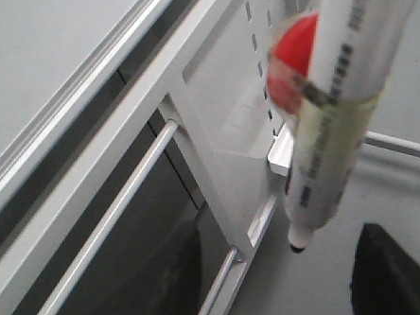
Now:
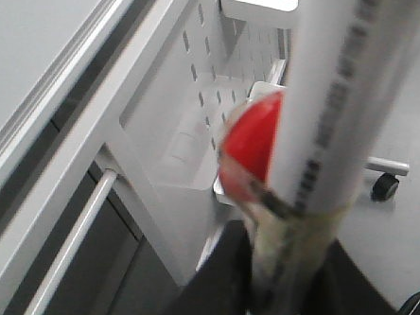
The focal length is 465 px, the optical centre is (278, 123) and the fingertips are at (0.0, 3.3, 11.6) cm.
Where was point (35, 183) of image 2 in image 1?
[105, 122]
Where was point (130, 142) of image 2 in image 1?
[191, 98]
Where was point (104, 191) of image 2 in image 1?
[166, 139]
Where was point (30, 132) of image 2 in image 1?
[104, 71]
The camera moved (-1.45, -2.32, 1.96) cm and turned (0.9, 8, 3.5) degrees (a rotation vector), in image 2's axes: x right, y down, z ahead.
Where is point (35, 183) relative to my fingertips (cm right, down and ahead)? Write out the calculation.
In image 1: (105, 122)
Lens distortion: small
Corrected for the turn = (105, 122) rotated by (-0.9, -8, -3.5) degrees = (27, 143)
Shift in y = 143 - 183 = -40 px
Pixels from centre = 143 - 123 = 20 px
Depth = (focal length * move down - pixels from centre * move ahead) / shift = (465 * (-2.32) - 20 * 1.96) / (-40) = (-1078.8 - 39.2) / (-40) = -1118 / (-40) = 27.9 cm
Right of the camera = (x - centre x) * depth / focal length = (35 - 278) * 27.9 / 465 = -14.6 cm
Down from the camera = (y - centre y) * depth / focal length = (183 - 123) * 27.9 / 465 = 3.6 cm
From the fingertips = (right, down, depth) - fingertips = (-14.6, 3.6, 27.9) - (0.0, 3.3, 11.6) = (-14.6, 0.3, 16.3) cm
Between the fingers? no
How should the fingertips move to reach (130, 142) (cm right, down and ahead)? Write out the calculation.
In image 1: (191, 98)
Lens distortion: small
Corrected for the turn = (191, 98) rotated by (-0.9, -8, -3.5) degrees = (120, 112)
Shift in y = 112 - 142 = -30 px
Pixels from centre = 112 - 123 = -11 px
Depth = (focal length * move down - pixels from centre * move ahead) / shift = (465 * (-2.32) - (-11) * 1.96) / (-30) = (-1078.8 - (-21.56)) / (-30) = -1057.24 / (-30) = 35.2 cm
Right of the camera = (x - centre x) * depth / focal length = (130 - 278) * 35.2 / 465 = -11.2 cm
Down from the camera = (y - centre y) * depth / focal length = (142 - 123) * 35.2 / 465 = 1.4 cm
From the fingertips = (right, down, depth) - fingertips = (-11.2, 1.4, 35.2) - (0.0, 3.3, 11.6) = (-11.2, -1.9, 23.6) cm
Between the fingers? no
